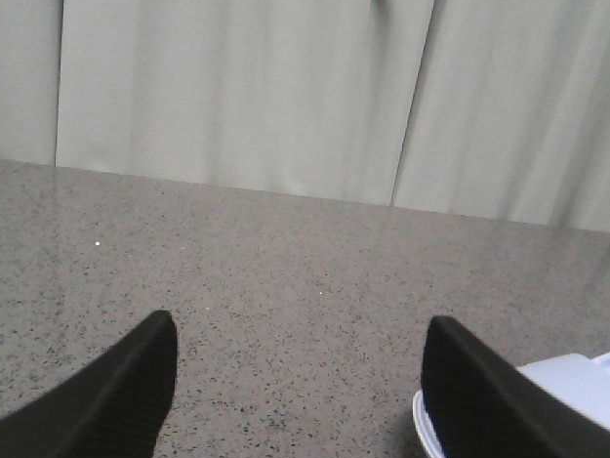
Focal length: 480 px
How far is it from point x=203, y=60 over to point x=4, y=340? Give it in inches.
Answer:
14.8 inches
Let me know whether point x=405, y=49 is farther from the camera than 51 inches.
Answer:
No
Guess how far point x=198, y=302 is from the lens. Give it in inches.
Answer:
14.7 inches
What is the distance between the camera and point x=2, y=136? Give it in inches.
Answer:
21.7 inches
What's the z-distance of point x=203, y=60 from the camera? Give it in inches.
Answer:
22.0 inches
